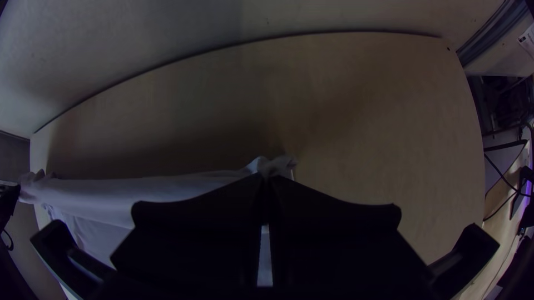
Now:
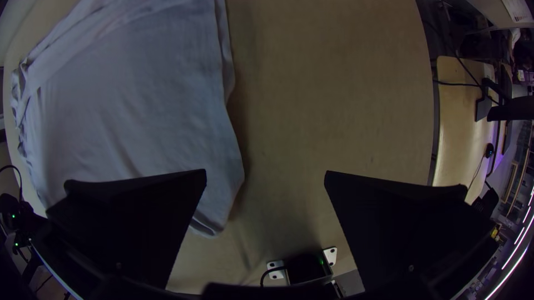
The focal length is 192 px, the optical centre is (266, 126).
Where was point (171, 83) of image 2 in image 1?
out of view
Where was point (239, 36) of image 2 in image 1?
out of view
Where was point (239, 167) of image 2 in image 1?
out of view
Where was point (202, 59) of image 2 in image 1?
out of view
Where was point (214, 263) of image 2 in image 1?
out of view
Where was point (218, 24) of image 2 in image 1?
out of view
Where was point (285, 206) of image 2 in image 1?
out of view
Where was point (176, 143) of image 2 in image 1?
out of view
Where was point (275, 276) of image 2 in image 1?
out of view
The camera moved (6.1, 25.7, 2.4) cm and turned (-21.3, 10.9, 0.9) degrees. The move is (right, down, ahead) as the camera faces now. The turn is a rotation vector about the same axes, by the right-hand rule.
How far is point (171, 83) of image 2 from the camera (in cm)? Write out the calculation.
Same point in image 1: out of view, so can't triangulate
Depth by eye ≈ 18.7 cm
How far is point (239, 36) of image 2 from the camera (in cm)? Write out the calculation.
Same point in image 1: out of view, so can't triangulate
Depth by eye ≈ 18.7 cm
